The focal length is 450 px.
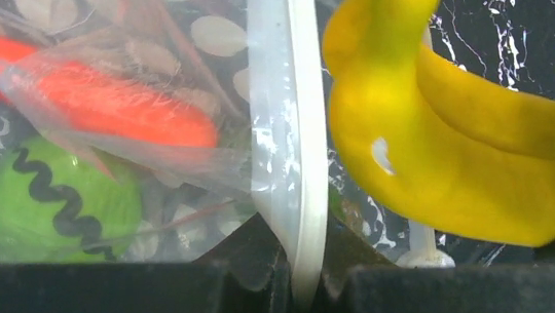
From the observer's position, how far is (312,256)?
0.298 feet

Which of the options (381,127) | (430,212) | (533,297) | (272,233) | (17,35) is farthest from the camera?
(17,35)

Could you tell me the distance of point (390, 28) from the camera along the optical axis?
111mm

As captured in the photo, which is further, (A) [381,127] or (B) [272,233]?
(A) [381,127]

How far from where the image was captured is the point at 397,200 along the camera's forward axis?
148mm

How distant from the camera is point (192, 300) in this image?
3.5 centimetres

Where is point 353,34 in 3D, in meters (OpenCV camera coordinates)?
(0.022, -0.035, 0.125)

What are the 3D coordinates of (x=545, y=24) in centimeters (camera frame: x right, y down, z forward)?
(31.6, -15.6, 49.4)

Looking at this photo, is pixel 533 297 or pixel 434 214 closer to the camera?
pixel 533 297

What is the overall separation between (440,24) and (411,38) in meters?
0.355

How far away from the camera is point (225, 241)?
0.308 ft

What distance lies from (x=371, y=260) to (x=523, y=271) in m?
0.051

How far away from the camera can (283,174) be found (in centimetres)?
9.6

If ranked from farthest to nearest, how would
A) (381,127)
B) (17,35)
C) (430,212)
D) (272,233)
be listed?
1. (17,35)
2. (430,212)
3. (381,127)
4. (272,233)

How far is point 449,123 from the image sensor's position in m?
0.167

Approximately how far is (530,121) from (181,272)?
179 millimetres

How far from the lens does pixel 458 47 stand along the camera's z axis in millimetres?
440

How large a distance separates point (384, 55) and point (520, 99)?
0.311 ft

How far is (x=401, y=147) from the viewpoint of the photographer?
0.136m

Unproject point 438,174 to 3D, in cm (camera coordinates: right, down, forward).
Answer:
(5.4, 0.6, 14.6)

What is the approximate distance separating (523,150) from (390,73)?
0.086m

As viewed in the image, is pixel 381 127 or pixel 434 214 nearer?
pixel 381 127

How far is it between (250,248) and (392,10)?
6.7 cm
